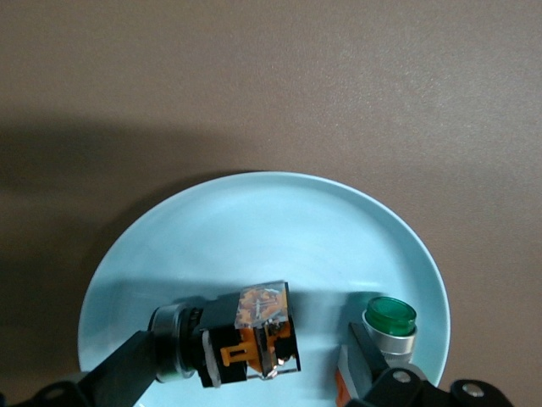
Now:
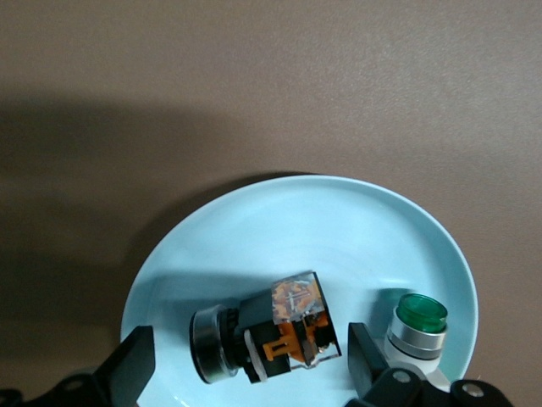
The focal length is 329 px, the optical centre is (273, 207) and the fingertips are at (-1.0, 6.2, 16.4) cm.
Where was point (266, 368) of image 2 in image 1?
[221, 374]
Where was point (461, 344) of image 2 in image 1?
[434, 348]
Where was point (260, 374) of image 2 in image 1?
[213, 379]
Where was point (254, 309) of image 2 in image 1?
[218, 310]
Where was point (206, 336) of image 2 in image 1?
[164, 333]
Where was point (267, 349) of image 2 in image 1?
[224, 354]
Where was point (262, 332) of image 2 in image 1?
[221, 335]
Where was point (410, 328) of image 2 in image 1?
[378, 332]
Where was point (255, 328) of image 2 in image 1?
[214, 330]
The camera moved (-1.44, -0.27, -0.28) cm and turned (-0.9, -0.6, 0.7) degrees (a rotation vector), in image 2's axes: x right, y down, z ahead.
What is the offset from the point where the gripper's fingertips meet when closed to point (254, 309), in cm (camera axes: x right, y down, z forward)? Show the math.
Match in image 1: (218, 310)
Lens distortion: small
Without the rotation = (218, 310) rotated by (0.9, 0.6, -0.7) degrees = (223, 305)
Shift in x = 223 - 254 = -31 px
Pixels from centre = 223 - 273 = -50 px
Depth = (focal length × move right - pixels from centre × move ahead) / shift = (329 × (-1.44) - (-50) × (-0.28)) / (-31) = (-473.76 - 14) / (-31) = -487.76 / (-31) = 15.7 cm
Right of the camera = (x - centre x) × depth / focal length = (254 - 273) × 15.7 / 329 = -0.9 cm
Down from the camera = (y - centre y) × depth / focal length = (309 - 207) × 15.7 / 329 = 4.9 cm
Offset = (right, down, depth) - fingertips = (-0.9, 4.9, 15.7) - (-1.0, 6.2, 16.4) = (0.1, -1.3, -0.7) cm
Between the fingers? maybe
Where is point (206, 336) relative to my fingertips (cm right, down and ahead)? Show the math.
Match in image 1: (164, 333)
Lens distortion: small
Without the rotation = (164, 333) rotated by (0.9, 0.6, -0.7) degrees = (170, 328)
Shift in x = 170 - 206 = -36 px
Pixels from centre = 170 - 273 = -103 px
Depth = (focal length × move right - pixels from centre × move ahead) / shift = (329 × (-1.44) - (-103) × (-0.28)) / (-36) = (-473.76 - 28.84) / (-36) = -502.6 / (-36) = 14.0 cm
Right of the camera = (x - centre x) × depth / focal length = (206 - 273) × 14.0 / 329 = -2.9 cm
Down from the camera = (y - centre y) × depth / focal length = (336 - 207) × 14.0 / 329 = 5.5 cm
Offset = (right, down, depth) - fingertips = (-2.9, 5.5, 14.0) - (-1.0, 6.2, 16.4) = (-1.9, -0.7, -2.4) cm
Between the fingers? yes
